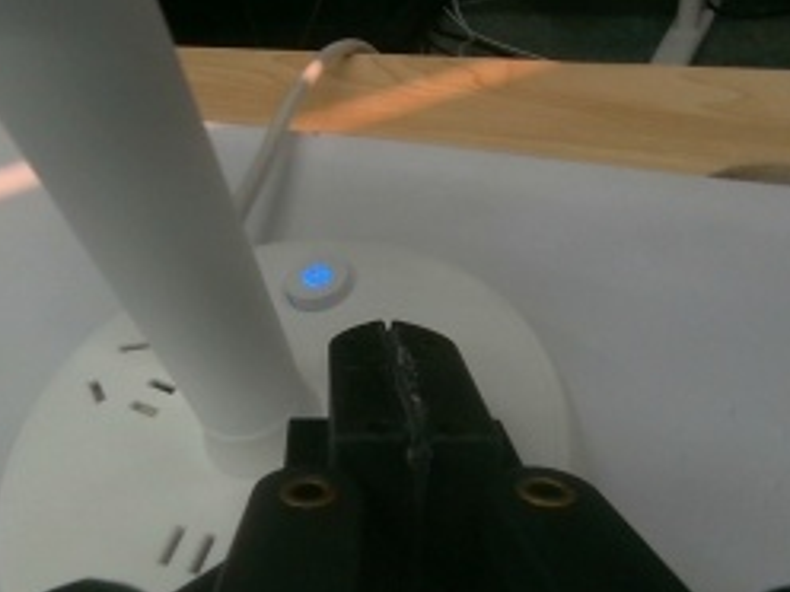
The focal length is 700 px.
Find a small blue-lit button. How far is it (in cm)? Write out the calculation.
Location: (320, 278)
Endpoints: (285, 284), (348, 284)
Span in pixels = 348 − 285 = 63 px
Actual span ≈ 1.5 cm
Distance = focal length × actual span / span in pixels = 700 × 1.5 / 63 = 16.7 cm
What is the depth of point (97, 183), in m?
0.084
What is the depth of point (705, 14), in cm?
132.6
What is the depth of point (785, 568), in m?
0.129
